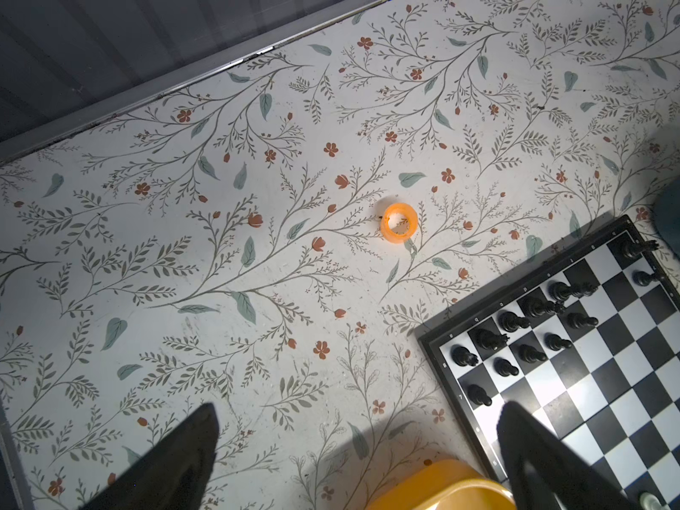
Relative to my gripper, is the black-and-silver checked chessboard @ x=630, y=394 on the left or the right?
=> right
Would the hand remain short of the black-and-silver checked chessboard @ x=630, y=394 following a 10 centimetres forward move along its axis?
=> yes
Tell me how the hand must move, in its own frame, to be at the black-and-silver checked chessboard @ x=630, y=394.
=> right by 28.3 centimetres; down by 16.4 centimetres; forward by 13.8 centimetres
